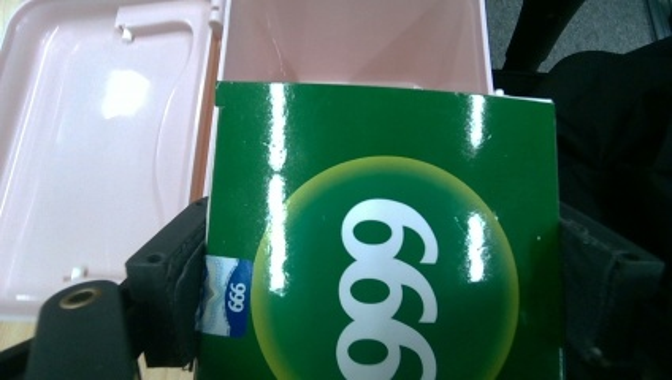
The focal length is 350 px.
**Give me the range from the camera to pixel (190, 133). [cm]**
around 21cm

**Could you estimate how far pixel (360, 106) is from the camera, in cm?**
around 8cm

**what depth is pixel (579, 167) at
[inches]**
around 13in

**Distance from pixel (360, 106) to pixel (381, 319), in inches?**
around 2in

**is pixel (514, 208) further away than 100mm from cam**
no

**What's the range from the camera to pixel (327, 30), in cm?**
around 27cm

